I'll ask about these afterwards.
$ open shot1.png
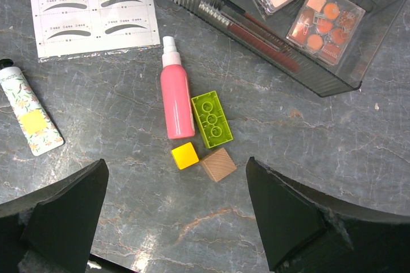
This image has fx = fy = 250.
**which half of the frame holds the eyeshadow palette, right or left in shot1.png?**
right

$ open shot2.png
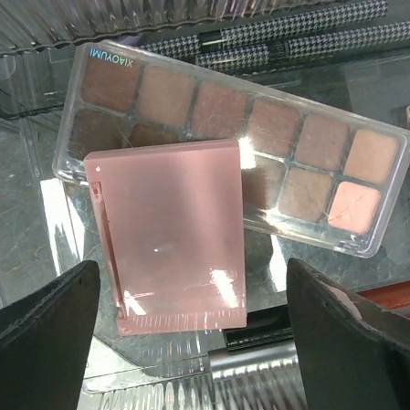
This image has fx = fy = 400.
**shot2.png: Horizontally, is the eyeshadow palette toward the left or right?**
right

